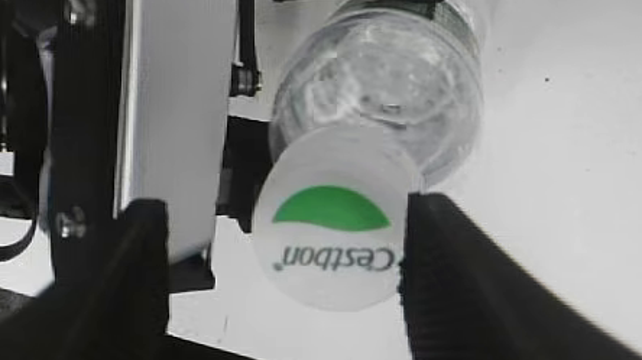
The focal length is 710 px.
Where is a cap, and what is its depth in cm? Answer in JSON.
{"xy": [330, 233], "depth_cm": 13.1}
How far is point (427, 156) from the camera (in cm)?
19.9
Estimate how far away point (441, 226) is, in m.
0.10
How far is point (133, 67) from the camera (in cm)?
13.1
